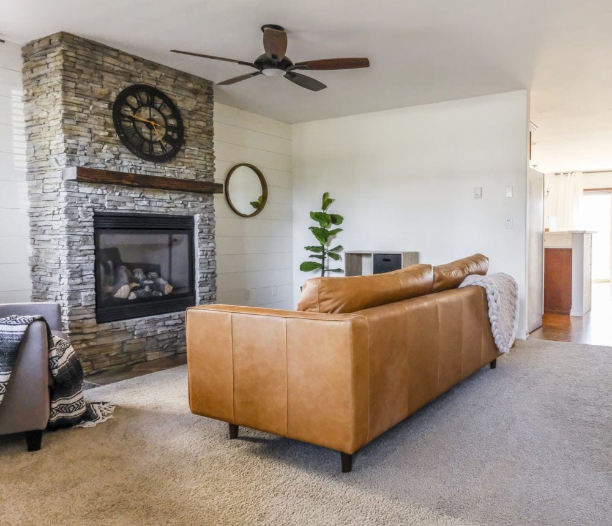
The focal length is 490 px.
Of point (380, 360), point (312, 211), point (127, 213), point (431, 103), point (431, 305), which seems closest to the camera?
point (380, 360)

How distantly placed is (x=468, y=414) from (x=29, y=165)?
3448 millimetres

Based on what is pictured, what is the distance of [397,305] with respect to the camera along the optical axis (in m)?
2.29

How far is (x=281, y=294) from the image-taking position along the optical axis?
6.16 meters

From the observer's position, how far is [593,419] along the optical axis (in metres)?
2.62

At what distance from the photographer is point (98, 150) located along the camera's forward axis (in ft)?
11.9

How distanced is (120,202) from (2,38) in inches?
54.0

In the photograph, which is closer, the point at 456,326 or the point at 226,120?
the point at 456,326

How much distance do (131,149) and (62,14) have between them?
1.01 m

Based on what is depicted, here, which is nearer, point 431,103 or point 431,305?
point 431,305

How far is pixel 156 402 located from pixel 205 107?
277cm

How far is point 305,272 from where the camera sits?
6.25 m

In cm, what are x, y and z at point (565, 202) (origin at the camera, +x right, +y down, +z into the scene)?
(552, -129, 1039)

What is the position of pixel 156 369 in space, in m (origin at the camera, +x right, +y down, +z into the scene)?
(-1.15, 0.82, 3.78)

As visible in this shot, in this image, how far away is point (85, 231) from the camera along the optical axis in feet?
11.7

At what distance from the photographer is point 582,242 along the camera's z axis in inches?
237

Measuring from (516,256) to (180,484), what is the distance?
12.8ft

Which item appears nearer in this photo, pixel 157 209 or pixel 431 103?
pixel 157 209

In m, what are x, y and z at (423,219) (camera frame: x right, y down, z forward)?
(1.28, -0.48, 5.35)

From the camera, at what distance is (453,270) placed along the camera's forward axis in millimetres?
3098

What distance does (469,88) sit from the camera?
4.67 m

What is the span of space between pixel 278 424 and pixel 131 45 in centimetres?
305

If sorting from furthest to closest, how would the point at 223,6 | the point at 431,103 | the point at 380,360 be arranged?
the point at 431,103 → the point at 223,6 → the point at 380,360
